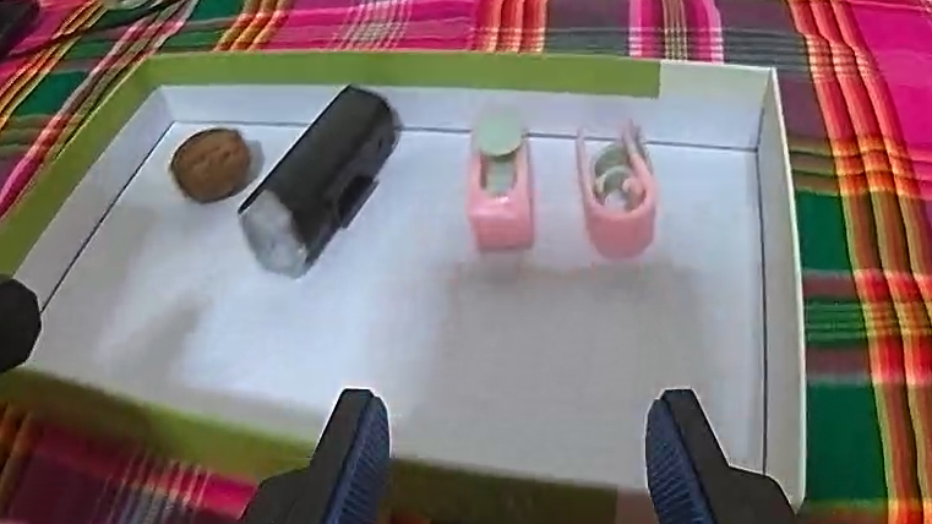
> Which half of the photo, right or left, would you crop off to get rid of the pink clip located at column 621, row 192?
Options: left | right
right
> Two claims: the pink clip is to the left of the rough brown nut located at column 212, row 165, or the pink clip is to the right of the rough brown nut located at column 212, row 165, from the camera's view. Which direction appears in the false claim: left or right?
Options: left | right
left
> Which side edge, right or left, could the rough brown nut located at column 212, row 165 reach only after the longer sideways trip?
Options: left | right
right
